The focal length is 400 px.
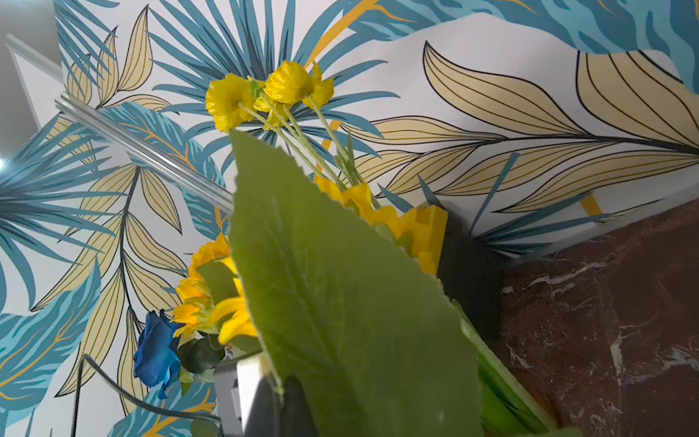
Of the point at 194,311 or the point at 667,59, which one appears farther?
the point at 667,59

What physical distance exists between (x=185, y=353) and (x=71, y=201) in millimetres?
629

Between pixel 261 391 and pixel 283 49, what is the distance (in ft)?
1.903

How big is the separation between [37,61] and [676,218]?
1.340 m

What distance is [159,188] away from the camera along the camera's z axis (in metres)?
0.885

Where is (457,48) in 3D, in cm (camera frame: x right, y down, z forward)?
(13.3, -20.3, 52.1)

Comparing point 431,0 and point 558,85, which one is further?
point 558,85

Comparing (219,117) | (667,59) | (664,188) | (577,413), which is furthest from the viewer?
(664,188)

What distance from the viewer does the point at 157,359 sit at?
1.135 ft

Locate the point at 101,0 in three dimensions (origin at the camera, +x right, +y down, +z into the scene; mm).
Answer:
(-432, -355, 601)

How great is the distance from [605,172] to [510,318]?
9.50 inches

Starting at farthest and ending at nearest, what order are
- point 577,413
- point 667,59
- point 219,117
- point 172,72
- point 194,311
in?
1. point 172,72
2. point 577,413
3. point 667,59
4. point 219,117
5. point 194,311

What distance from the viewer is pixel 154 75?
70.6 centimetres

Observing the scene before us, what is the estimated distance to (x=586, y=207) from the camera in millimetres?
649

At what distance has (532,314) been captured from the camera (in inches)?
26.29

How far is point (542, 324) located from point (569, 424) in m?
0.129

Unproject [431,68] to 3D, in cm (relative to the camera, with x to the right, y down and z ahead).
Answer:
(10.6, -19.1, 55.2)

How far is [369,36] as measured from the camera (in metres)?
0.538

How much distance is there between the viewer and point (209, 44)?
24.46 inches

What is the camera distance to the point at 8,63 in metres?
0.966

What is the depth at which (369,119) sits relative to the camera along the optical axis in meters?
0.650

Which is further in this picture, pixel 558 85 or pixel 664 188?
pixel 664 188

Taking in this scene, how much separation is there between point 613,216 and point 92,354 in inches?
34.84
